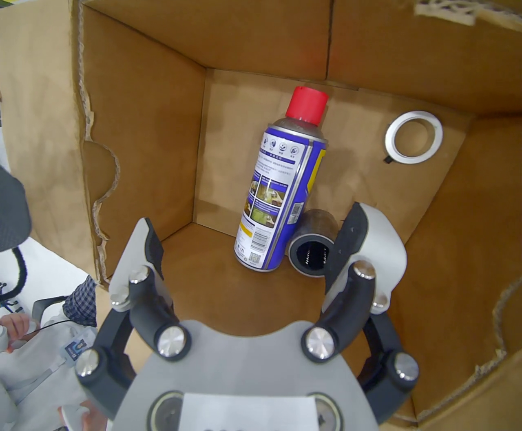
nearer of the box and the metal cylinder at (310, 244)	box
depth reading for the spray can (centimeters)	16.9
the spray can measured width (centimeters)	5.9
